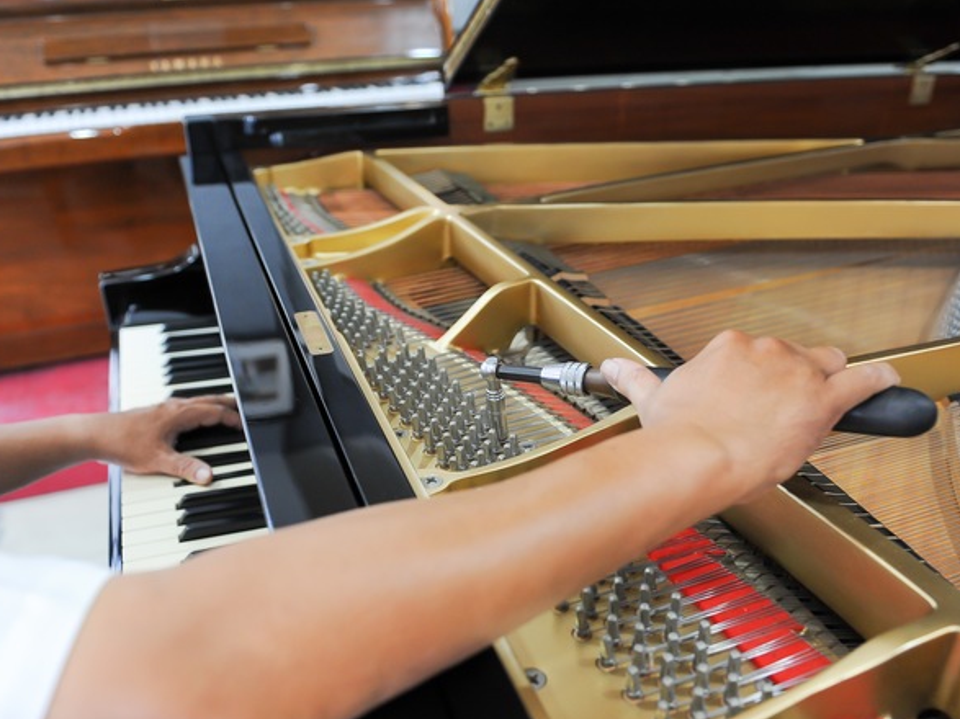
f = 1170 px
the tuning lever or the piano keyboard at (175, 110) in front	The tuning lever.
the tuning lever longest visible dimension	28 cm.
